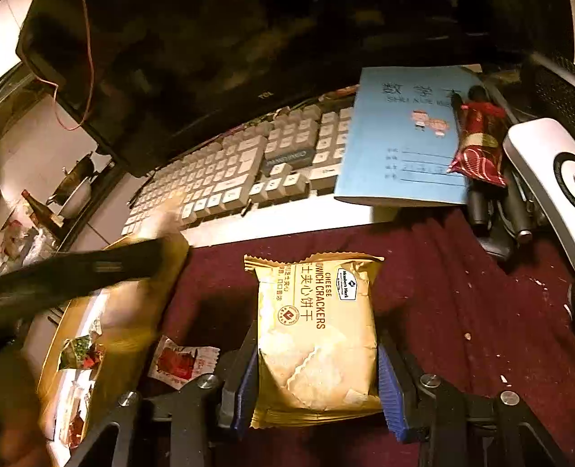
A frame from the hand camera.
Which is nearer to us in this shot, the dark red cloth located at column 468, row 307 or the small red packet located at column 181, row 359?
Should be the dark red cloth.

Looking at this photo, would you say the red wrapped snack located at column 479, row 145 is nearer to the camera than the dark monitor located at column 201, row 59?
yes

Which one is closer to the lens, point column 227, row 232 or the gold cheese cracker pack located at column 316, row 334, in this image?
Should be the gold cheese cracker pack located at column 316, row 334.

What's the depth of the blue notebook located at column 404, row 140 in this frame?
Approximately 7 in.

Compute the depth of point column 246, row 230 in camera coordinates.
The camera is 10 in from point column 246, row 230.

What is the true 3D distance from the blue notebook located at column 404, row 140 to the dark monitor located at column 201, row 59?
About 10 in.

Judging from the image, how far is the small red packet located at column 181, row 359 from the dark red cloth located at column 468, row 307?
Estimated: 7 in.

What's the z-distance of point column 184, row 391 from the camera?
About 3 in.

